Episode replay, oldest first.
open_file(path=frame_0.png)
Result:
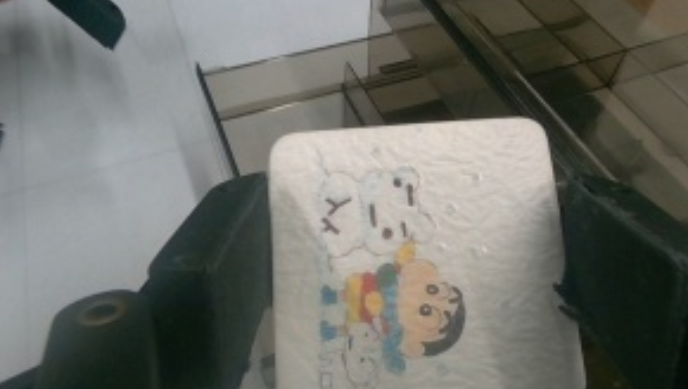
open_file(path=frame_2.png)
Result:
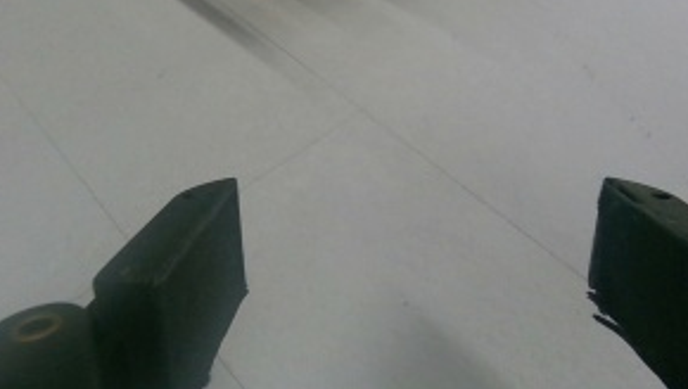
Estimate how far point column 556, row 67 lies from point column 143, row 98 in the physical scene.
16.8cm
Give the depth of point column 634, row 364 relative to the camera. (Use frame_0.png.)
7.1cm
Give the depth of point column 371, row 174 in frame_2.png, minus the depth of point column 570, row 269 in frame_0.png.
9.1cm
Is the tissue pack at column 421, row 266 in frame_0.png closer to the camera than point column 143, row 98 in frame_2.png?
Yep
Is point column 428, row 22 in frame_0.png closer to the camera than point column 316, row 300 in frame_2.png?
Nope
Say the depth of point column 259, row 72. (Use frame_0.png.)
21.2cm
